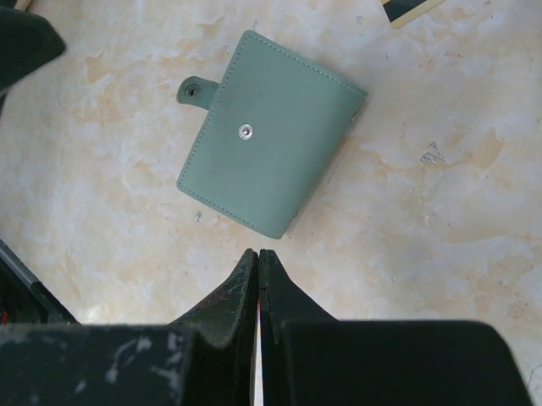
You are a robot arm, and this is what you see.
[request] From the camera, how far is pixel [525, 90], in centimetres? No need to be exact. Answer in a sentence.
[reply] Relative to the camera, pixel [525, 90] sits at a depth of 18 cm.
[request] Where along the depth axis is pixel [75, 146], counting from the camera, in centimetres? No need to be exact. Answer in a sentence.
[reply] Along the camera's viewing axis, pixel [75, 146] is 38 cm out.
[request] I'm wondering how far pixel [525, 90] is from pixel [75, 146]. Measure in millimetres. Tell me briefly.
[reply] Straight-line distance, pixel [75, 146] to pixel [525, 90]: 383 mm.
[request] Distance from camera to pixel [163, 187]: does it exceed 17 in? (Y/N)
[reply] N
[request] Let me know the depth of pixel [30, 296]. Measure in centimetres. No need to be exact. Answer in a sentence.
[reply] Measured from the camera, pixel [30, 296] is 41 cm away.
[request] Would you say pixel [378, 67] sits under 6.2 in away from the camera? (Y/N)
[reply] N
